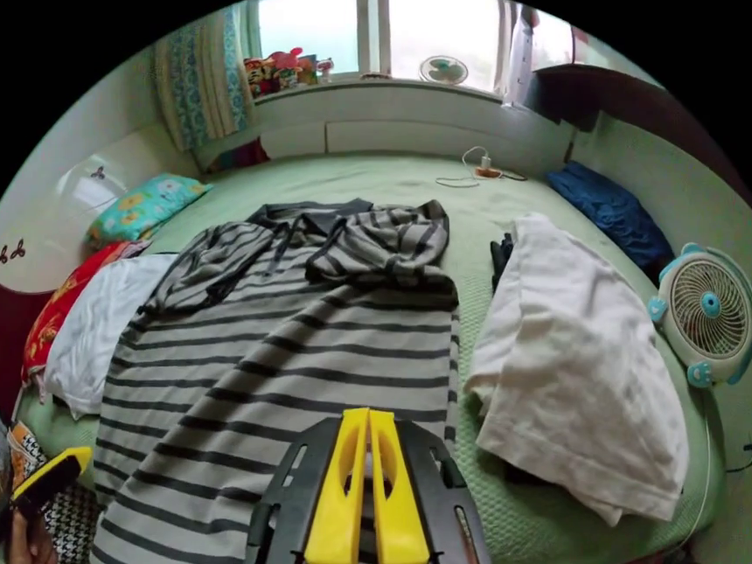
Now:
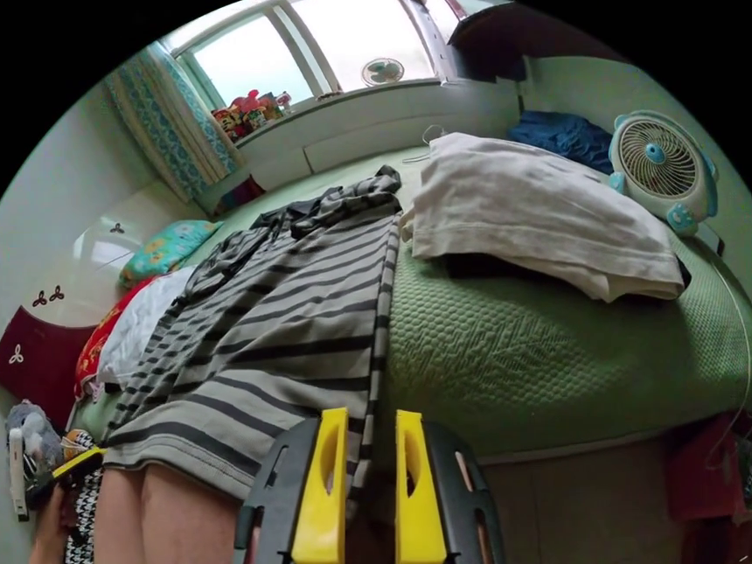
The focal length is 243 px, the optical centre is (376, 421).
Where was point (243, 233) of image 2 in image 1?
[239, 229]
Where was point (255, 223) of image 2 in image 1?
[256, 216]
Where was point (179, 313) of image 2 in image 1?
[147, 329]
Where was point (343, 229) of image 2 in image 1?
[382, 306]
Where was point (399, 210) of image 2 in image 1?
[456, 306]
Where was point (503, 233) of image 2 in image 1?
[572, 465]
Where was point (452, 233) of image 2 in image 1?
[530, 447]
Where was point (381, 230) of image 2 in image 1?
[434, 339]
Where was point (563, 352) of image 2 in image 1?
[559, 553]
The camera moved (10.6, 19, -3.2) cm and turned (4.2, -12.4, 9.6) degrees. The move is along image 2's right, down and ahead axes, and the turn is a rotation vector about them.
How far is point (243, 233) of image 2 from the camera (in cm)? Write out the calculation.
In image 1: (239, 229)
Lens distortion: too large to triangulate
Depth ≈ 50.6 cm
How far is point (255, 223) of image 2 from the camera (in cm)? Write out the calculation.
In image 1: (256, 216)
Lens distortion: too large to triangulate
Depth ≈ 53.5 cm
